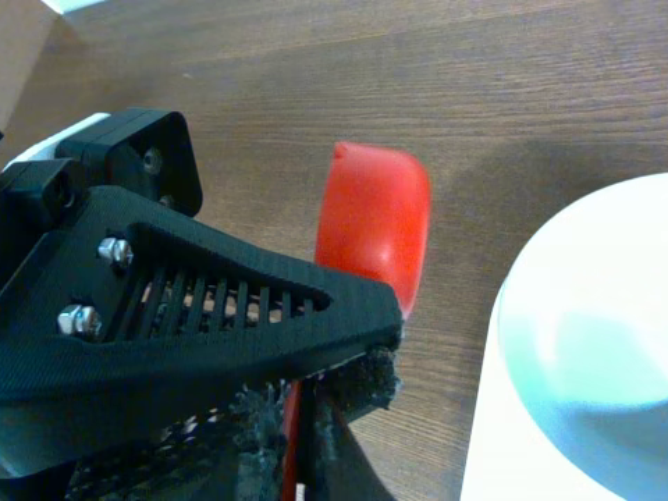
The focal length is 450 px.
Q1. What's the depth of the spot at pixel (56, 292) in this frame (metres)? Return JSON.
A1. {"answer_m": 0.080}

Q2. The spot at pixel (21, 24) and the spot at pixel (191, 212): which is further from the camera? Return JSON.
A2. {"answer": "spot at pixel (21, 24)"}

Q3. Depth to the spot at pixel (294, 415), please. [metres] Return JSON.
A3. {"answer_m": 0.090}

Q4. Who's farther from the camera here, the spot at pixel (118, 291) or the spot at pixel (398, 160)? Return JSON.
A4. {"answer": "spot at pixel (398, 160)"}

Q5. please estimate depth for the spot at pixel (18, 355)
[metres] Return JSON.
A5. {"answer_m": 0.068}

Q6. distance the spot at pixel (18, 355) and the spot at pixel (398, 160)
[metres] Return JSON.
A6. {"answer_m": 0.093}

